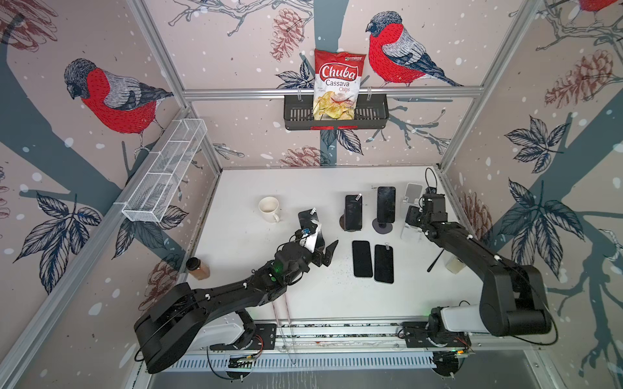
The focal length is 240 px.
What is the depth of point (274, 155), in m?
1.23
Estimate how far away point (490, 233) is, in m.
0.94
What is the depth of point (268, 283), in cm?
61.3
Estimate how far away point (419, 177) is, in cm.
121.5
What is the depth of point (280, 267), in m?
0.60
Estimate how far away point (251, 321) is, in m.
0.67
